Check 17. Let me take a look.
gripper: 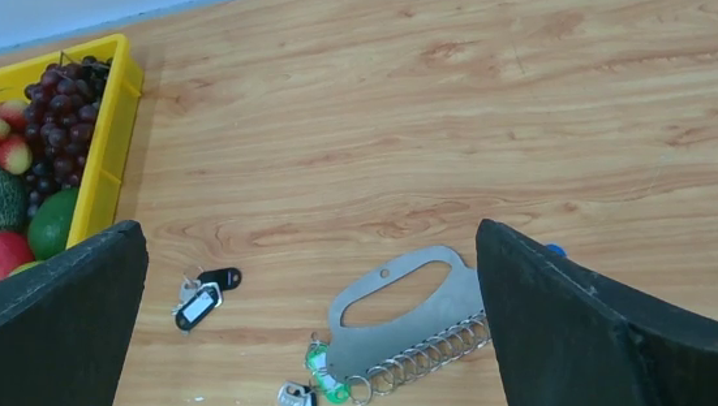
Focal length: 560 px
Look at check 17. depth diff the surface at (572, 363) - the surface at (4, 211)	-18.8 in
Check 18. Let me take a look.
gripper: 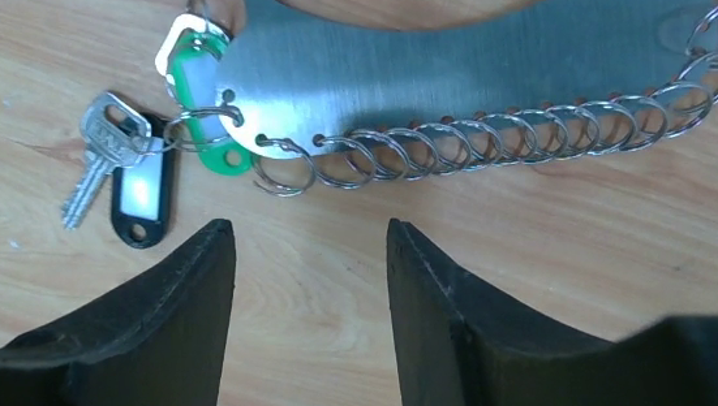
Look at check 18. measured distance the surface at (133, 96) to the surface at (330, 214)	3.1 in
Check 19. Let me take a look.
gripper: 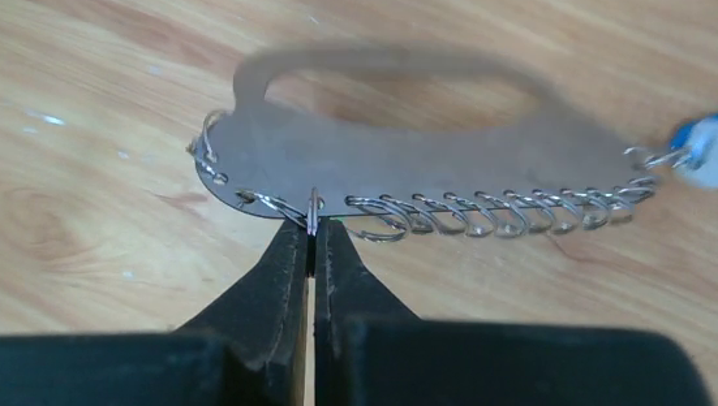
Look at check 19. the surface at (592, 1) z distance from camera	8.7 in
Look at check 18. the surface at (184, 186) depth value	7.5 in
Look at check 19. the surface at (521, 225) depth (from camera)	9.1 in
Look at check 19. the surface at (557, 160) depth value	8.8 in
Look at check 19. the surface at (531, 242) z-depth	9.1 in
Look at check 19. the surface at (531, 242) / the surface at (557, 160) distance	1.4 in
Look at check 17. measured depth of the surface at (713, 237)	17.0 in
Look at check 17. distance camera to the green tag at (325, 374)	18.2 in
